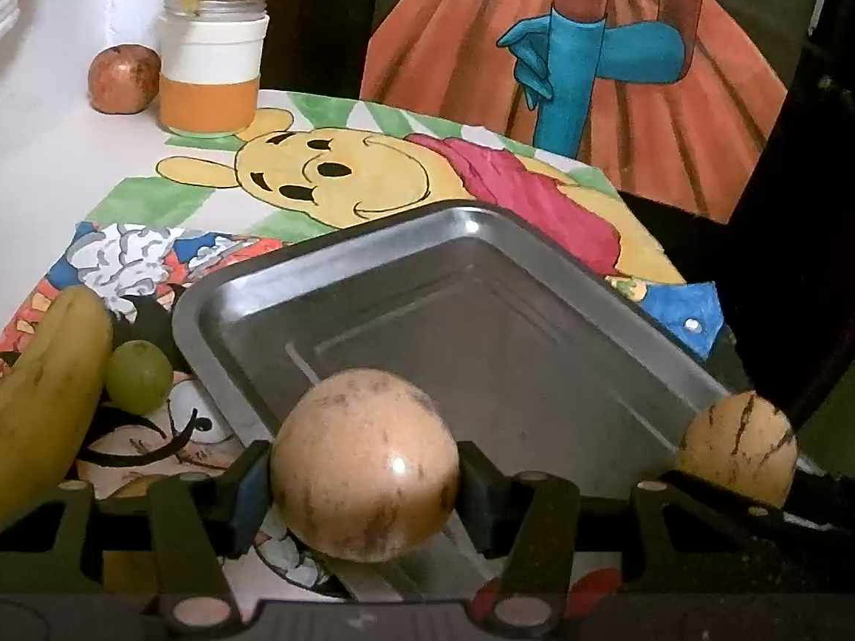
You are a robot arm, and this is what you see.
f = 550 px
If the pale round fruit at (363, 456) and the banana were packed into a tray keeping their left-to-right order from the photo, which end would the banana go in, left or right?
left
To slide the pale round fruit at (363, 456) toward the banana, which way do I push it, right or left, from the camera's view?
left
